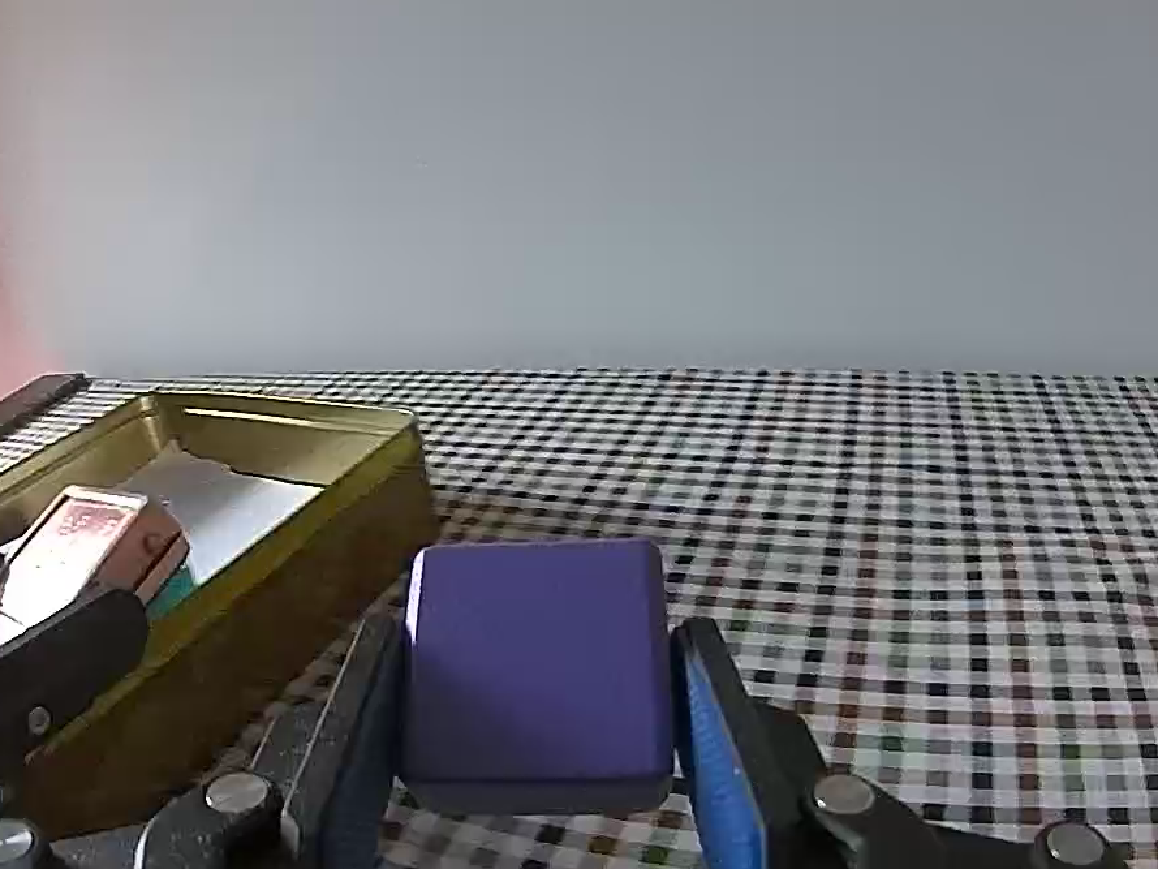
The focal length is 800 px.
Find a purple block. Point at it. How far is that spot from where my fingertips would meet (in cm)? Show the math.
Where the fingertips would meet: pixel (537, 650), depth ≈ 12.9 cm
Purple block: pixel (534, 644), depth ≈ 10.7 cm
Ahead = object depth - fingertip depth = 10.7 - 12.9 = -2.2 cm
Right of the fingertips ≈ -0.1 cm
Down from the fingertips ≈ -0.7 cm
Distance = √(ahead² + right² + down²) = √((-2.2)² + (-0.1)² + (-0.7)²) = 2.3 cm
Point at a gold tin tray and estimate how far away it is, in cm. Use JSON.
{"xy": [252, 627], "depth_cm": 23.7}
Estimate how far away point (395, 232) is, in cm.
50.9
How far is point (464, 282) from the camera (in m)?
0.506
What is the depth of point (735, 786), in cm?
7.7
